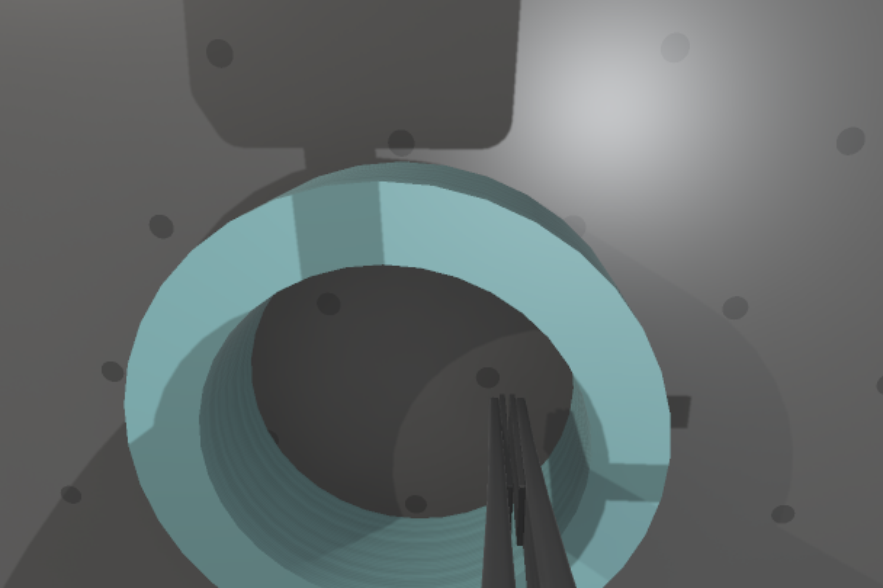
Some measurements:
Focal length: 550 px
- the roll of tape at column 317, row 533 height off gripper centerline, wrist view (inches; use signs: + is up): -1
- closest to end effector among pixel column 461, row 521 and pixel column 135, row 25: pixel column 461, row 521
- L/R of the roll of tape w.r.t. gripper: left
